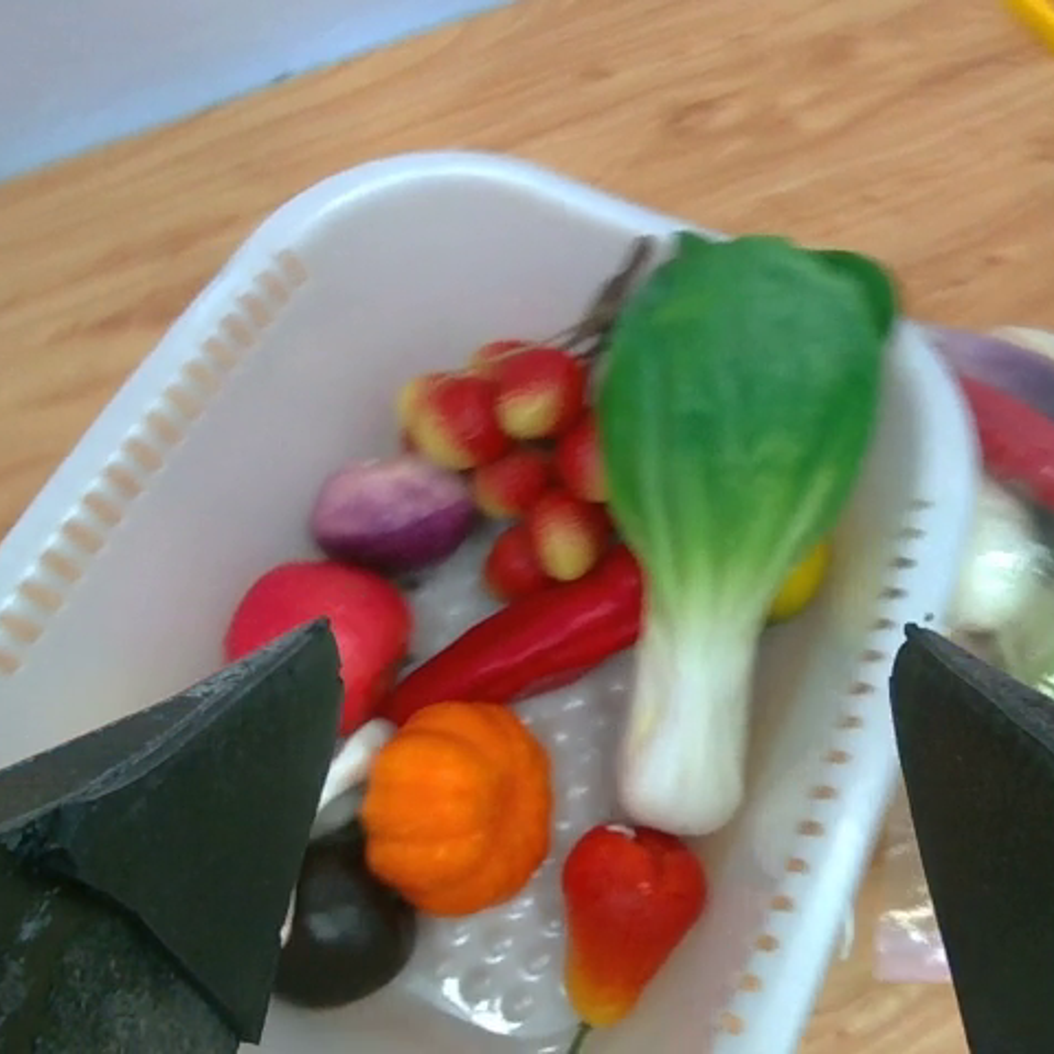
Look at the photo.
Width across the white stalk, please. Use m. Leave out the unit.
0.048
Width of the orange toy pumpkin greater than 0.1 meters? Answer yes or no.
no
Please report the distance between the lens and the red chilli. Use m. Leave out the unit.
0.410
